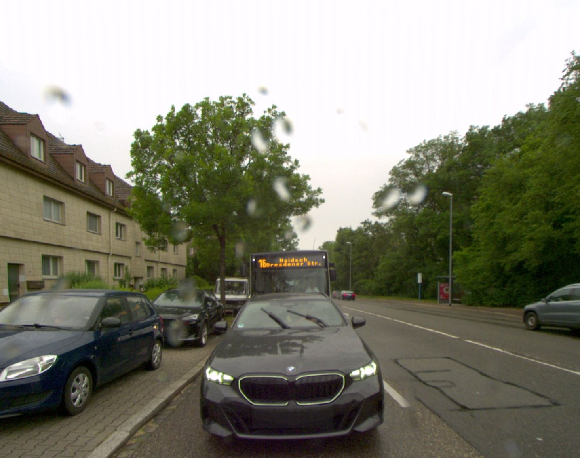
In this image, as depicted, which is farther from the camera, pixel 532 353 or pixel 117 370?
pixel 532 353

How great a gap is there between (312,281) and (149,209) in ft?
22.1

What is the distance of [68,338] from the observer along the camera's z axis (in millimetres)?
4568

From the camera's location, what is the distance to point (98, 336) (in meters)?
4.61

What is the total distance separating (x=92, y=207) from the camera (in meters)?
21.2

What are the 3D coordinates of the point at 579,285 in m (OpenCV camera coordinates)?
(17.04, 3.40, 21.17)

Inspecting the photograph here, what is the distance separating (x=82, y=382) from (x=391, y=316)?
1782 centimetres

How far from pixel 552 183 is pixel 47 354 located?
27.0 metres

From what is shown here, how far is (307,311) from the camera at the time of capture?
17.1 feet

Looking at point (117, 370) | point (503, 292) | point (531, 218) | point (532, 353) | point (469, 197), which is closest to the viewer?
point (117, 370)

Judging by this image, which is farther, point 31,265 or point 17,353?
point 31,265

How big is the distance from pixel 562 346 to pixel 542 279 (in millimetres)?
18219

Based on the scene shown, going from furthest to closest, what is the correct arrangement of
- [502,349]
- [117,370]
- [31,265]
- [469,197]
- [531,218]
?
[469,197] → [531,218] → [31,265] → [502,349] → [117,370]

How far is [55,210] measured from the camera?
18.1m

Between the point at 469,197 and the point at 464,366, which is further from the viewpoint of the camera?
the point at 469,197

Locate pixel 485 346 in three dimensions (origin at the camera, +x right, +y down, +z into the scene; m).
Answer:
(5.22, 3.12, 9.34)

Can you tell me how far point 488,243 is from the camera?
28264 mm

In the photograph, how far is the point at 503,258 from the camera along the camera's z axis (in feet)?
89.2

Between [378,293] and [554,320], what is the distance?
49158mm

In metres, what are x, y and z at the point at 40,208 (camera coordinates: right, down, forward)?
(-10.88, -0.76, 16.59)

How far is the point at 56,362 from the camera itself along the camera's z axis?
394cm

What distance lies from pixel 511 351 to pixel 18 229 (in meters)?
17.8

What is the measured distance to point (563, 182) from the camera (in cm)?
1863
